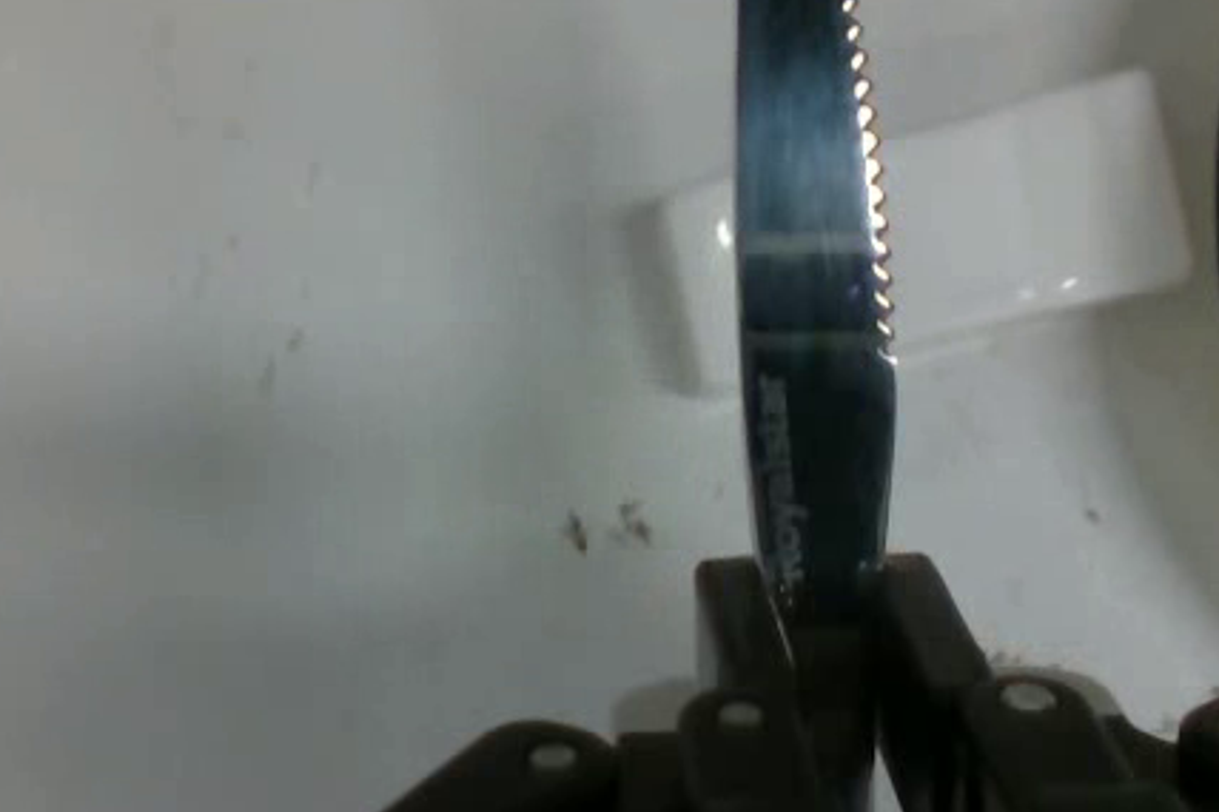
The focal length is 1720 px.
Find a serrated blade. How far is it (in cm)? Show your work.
Pixel: (815, 337)
Endpoints: (736, 201), (882, 194)
Size in the image = √((882 - 736)² + (201 - 194)²) = 146 px
Physical size ≈ 1.5 cm
Distance from the camera = focal length · physical size / size in the image = 1720 · 1.5 / 146 = 17.7 cm
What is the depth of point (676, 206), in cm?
25.8
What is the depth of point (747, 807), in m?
0.126
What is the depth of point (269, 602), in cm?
28.3
